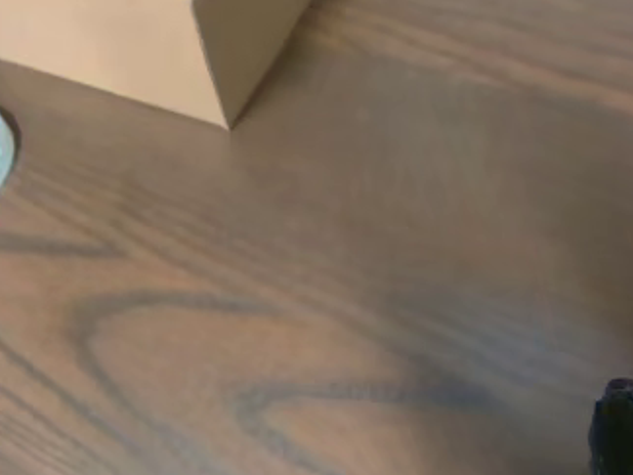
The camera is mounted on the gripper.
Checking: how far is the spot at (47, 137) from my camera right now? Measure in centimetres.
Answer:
Somewhere near 38.0 cm.
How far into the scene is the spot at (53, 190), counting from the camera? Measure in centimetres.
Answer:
Close to 36.0 cm.
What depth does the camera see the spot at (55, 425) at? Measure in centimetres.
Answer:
About 29.5 cm from the camera.
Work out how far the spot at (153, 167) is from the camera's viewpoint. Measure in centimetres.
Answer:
Maybe 36.3 cm.
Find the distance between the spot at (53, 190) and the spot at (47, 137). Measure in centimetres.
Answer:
approx 4.1 cm
